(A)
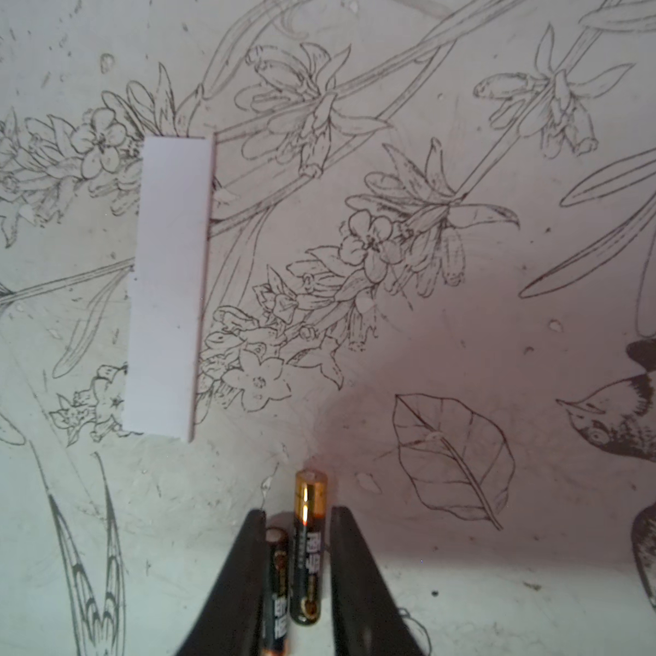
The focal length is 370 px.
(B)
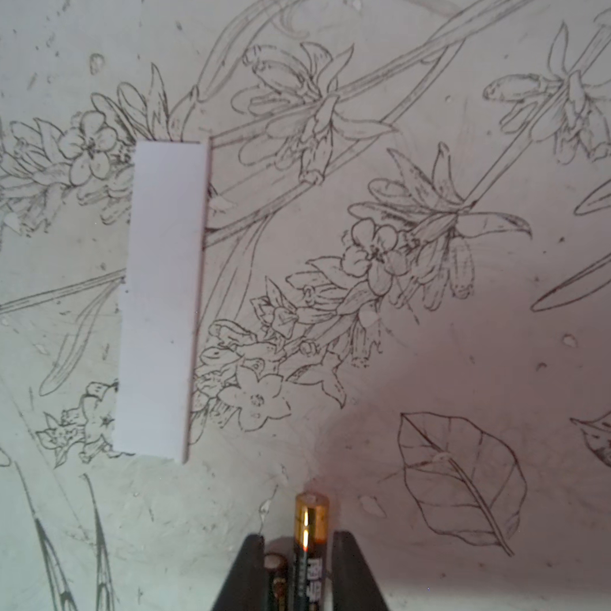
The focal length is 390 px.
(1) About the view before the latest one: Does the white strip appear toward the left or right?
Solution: Left
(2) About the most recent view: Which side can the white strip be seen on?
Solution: Left
